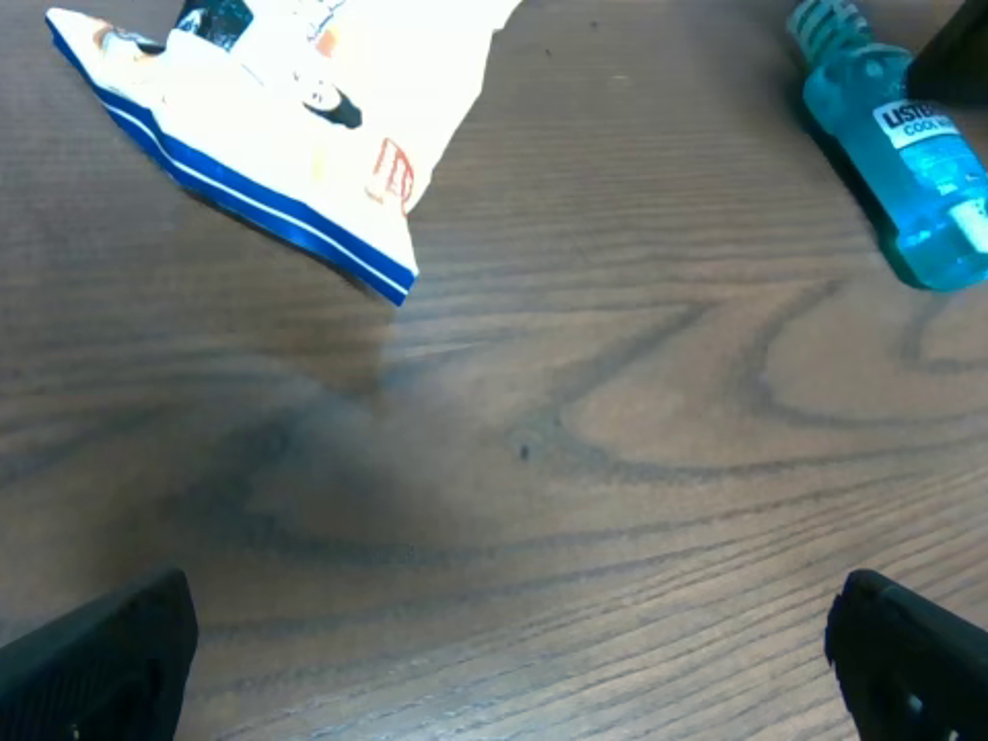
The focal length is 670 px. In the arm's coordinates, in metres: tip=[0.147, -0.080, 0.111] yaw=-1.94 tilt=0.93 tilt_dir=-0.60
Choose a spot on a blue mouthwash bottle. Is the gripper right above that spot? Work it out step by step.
Blue mouthwash bottle: at (968, 229)
Where the gripper would land: (389, 646)
Offset right in the image ≈ 0.239 m
Offset up in the image ≈ 0.176 m
Image right, in the arm's axes = (cos(yaw), sin(yaw)) = (cos(-1.94), sin(-1.94)) = (-0.361, -0.933)
Image up, in the arm's axes = (-sin(yaw), cos(yaw)) = (0.933, -0.361)
Move = offset right * image right + offset up * image up = 0.239 * (-0.361, -0.933) + 0.176 * (0.933, -0.361) = (0.078, -0.287) m
New position = tip + move = (0.147, -0.080) + (0.078, -0.287) = (0.225, -0.367) m
Length of the move = sqrt(0.078^2 + (-0.287)^2) = 0.297 m
Lined up (within 0.02 m)? 0.297 >= 0.02, so no
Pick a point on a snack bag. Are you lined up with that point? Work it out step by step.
Snack bag: at (295, 101)
Where the gripper would land: (389, 646)
Offset right in the image ≈ -0.047 m
Offset up in the image ≈ 0.138 m
Image right, in the arm's axes = (cos(yaw), sin(yaw)) = (cos(-1.94), sin(-1.94)) = (-0.361, -0.933)
Image up, in the arm's axes = (-sin(yaw), cos(yaw)) = (0.933, -0.361)
Move = offset right * image right + offset up * image up = -0.047 * (-0.361, -0.933) + 0.138 * (0.933, -0.361) = (0.146, -0.006) m
New position = tip + move = (0.147, -0.080) + (0.146, -0.006) = (0.293, -0.086) m
Length of the move = sqrt(0.146^2 + (-0.006)^2) = 0.146 m
Lined up (within 0.02 m)? 0.146 >= 0.02, so no
